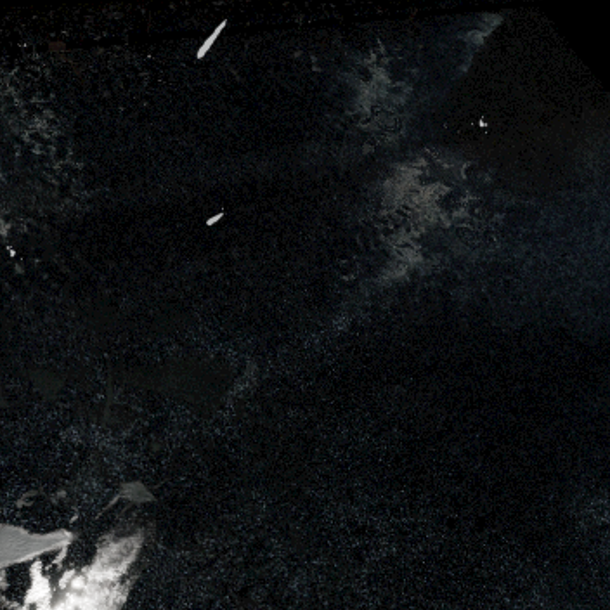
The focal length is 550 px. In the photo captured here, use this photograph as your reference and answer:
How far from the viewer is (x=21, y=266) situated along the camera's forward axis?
284 centimetres

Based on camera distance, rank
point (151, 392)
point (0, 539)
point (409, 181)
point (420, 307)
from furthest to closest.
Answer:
point (409, 181) → point (420, 307) → point (151, 392) → point (0, 539)

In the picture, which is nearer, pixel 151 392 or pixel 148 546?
pixel 148 546

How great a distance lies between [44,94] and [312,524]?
9.94 ft

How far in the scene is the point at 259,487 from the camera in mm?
2820

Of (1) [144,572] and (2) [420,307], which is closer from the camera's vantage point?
(1) [144,572]

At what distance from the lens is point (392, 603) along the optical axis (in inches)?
111

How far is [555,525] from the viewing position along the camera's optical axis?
348 centimetres

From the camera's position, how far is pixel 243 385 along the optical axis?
3.05 metres

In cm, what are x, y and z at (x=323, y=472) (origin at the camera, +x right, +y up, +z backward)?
(9, -92, -301)

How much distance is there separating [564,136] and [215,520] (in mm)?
4951

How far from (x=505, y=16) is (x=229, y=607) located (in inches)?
252

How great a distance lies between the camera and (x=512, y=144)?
5.23 metres

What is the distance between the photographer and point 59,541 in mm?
2331

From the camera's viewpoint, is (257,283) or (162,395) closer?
(162,395)

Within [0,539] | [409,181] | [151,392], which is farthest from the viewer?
[409,181]

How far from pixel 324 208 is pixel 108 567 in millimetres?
2616

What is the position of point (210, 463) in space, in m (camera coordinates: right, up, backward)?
(-0.49, -0.82, -2.77)

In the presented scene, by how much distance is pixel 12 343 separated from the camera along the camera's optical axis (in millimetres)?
2635

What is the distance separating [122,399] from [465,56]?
15.6 feet

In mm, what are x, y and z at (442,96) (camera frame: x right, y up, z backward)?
(1195, 1839, -5149)

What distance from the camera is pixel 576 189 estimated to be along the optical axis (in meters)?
5.30

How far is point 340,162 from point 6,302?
2.55 meters
